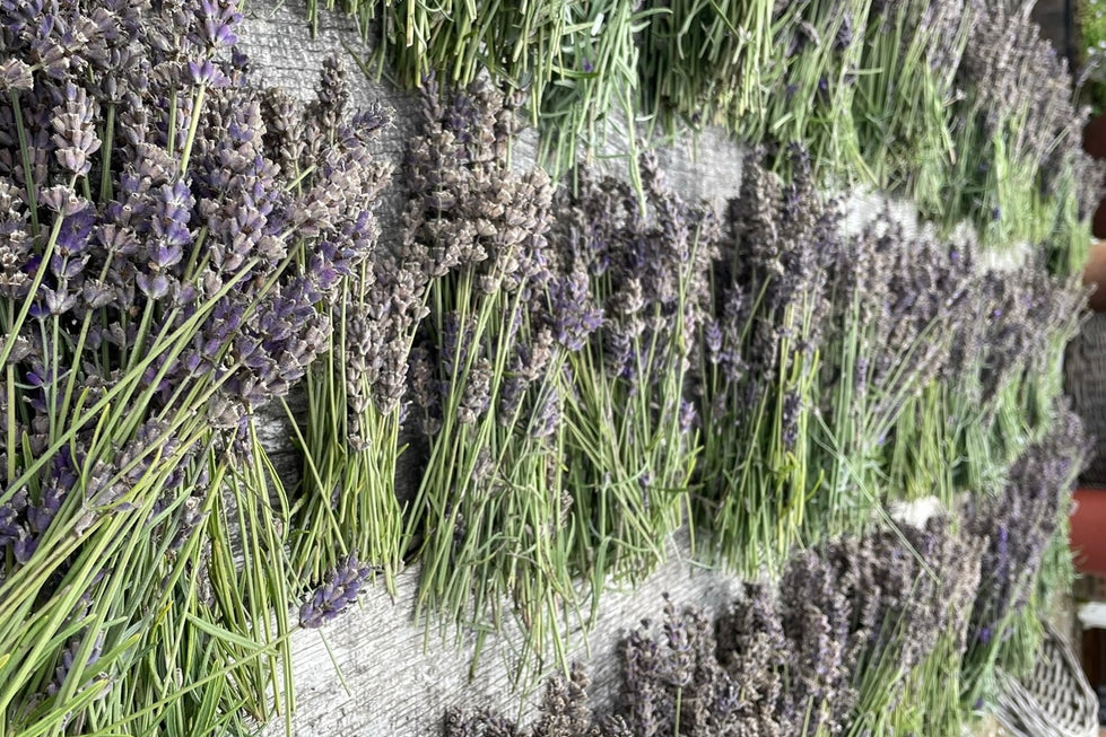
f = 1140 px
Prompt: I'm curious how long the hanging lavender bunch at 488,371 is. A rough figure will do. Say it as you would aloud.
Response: nine inches

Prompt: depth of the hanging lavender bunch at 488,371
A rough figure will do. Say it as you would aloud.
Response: seventeen inches

